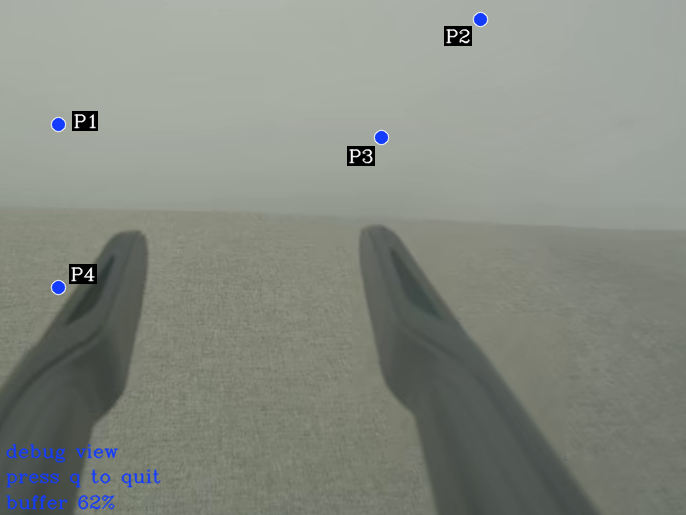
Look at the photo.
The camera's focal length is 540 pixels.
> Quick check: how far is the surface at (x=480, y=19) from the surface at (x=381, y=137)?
16.5 centimetres
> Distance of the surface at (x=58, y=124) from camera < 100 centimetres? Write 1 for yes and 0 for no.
1
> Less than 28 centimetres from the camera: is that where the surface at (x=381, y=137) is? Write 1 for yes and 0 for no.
0
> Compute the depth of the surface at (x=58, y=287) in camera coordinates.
31.9 centimetres
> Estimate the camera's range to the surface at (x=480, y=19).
58.3 centimetres
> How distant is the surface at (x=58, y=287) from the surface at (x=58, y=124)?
28.8 centimetres
